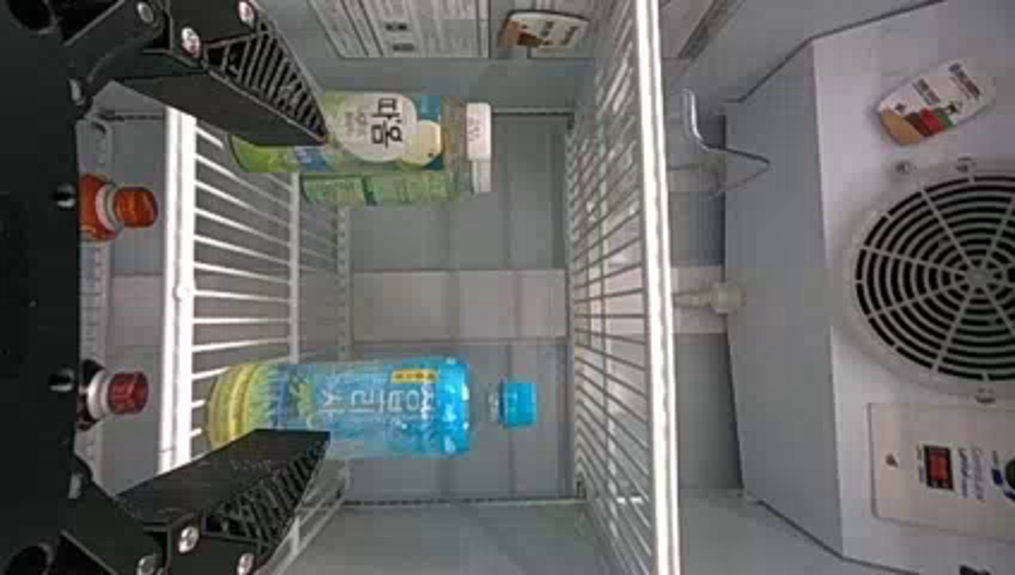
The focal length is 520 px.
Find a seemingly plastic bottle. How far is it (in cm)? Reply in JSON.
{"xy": [400, 410], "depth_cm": 32.4}
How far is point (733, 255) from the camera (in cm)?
61.9
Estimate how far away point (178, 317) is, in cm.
30.0
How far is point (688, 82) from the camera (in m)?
0.554
